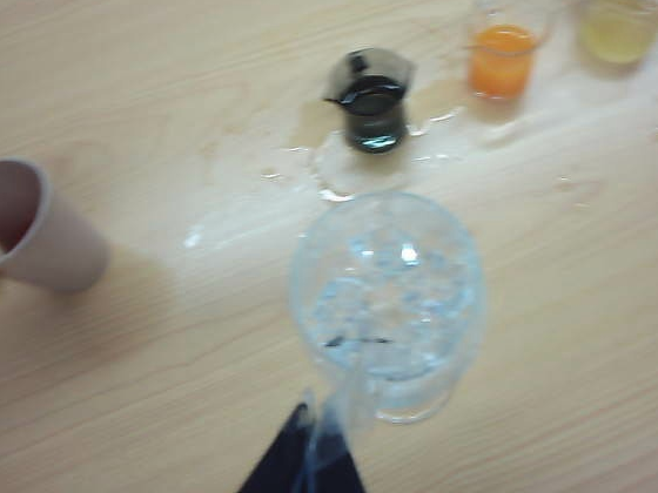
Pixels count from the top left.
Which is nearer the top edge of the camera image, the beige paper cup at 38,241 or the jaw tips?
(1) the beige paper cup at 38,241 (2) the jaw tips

(1)

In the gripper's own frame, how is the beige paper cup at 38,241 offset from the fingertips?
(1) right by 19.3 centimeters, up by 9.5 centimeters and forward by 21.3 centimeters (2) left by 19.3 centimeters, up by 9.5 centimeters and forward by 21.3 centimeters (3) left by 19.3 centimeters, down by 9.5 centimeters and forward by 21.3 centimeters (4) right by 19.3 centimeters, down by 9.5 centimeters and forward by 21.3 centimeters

(3)

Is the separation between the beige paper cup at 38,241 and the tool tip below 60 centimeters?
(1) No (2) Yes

(2)

